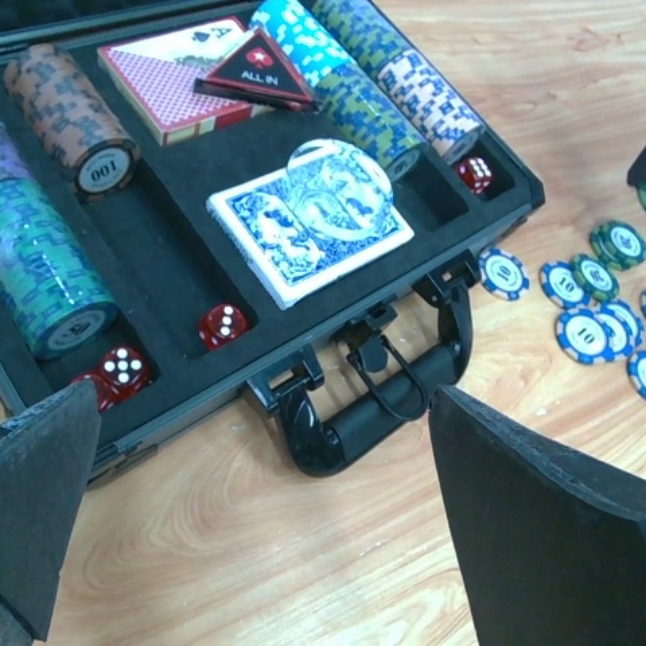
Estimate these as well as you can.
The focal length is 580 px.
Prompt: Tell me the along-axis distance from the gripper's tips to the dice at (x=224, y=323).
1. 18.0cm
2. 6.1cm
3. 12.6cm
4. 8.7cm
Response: 4

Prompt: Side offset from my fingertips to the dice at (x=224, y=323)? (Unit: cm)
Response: left by 1.9cm

